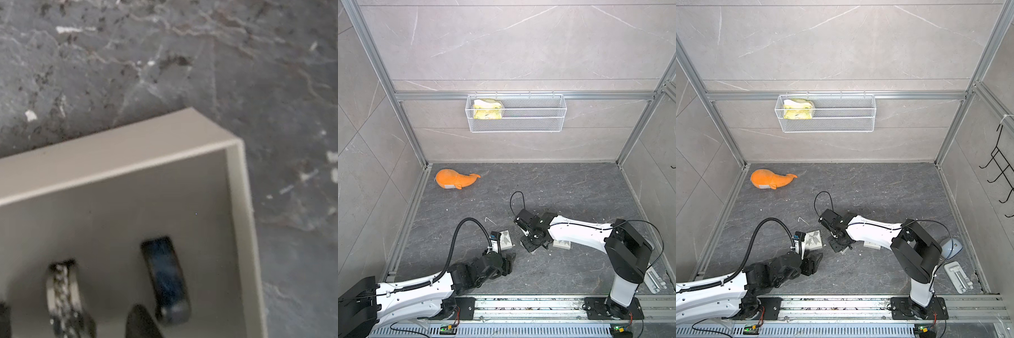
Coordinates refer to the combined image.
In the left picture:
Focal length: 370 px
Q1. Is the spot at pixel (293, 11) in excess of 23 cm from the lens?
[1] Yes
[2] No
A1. 2

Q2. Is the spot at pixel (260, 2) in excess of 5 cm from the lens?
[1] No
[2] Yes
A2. 2

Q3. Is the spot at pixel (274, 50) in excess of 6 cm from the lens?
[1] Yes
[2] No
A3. 1

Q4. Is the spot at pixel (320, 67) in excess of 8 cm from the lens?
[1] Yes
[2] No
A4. 1

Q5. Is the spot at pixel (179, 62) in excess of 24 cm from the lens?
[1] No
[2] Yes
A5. 1

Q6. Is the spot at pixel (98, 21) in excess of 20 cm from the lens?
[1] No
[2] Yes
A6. 1

